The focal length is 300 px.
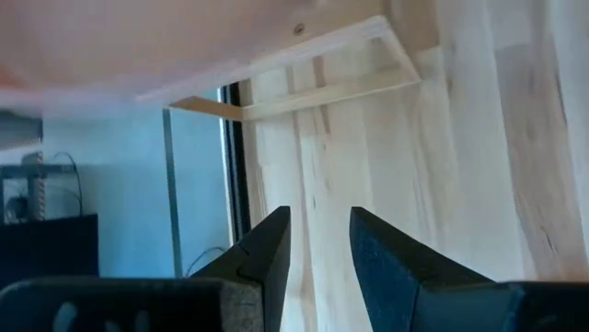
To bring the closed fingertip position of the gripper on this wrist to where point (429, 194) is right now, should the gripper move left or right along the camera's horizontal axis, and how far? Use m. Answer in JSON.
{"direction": "right", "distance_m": 0.131}

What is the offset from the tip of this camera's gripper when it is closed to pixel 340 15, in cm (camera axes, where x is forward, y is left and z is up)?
(7.5, -1.7, 11.5)

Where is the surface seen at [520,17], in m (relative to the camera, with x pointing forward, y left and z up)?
(0.273, -0.207, 0.139)

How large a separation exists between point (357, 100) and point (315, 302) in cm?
26.0

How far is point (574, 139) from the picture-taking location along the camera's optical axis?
253 millimetres

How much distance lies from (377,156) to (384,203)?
0.177ft

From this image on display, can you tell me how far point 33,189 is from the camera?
2412 mm

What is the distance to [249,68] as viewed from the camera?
23.4cm

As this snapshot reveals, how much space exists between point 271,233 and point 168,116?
199.6cm

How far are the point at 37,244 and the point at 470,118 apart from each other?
269.4 centimetres

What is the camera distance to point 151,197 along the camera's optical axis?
1.973 m

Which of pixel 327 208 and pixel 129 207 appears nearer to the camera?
pixel 327 208

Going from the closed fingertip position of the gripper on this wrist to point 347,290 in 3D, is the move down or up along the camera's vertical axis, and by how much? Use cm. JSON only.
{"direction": "down", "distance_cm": 12.8}

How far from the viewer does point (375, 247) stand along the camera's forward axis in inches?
3.16

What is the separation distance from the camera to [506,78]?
278mm

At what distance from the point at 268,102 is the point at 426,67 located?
0.673 feet

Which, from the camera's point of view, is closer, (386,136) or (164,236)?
(386,136)

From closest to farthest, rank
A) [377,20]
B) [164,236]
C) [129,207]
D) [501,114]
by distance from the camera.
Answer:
[377,20] → [501,114] → [164,236] → [129,207]

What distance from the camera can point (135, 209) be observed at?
2.061 metres

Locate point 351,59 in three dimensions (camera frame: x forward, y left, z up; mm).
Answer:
(358, -66, 131)

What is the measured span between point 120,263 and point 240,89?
225.9cm

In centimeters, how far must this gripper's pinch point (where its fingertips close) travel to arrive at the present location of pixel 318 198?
27.2

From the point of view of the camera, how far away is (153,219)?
1961mm

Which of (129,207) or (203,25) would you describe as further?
(129,207)

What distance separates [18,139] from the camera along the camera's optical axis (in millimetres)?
3050

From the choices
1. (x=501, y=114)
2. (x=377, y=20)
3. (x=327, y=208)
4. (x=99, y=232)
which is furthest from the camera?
(x=99, y=232)

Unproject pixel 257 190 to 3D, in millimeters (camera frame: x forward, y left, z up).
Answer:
(432, 56, -31)
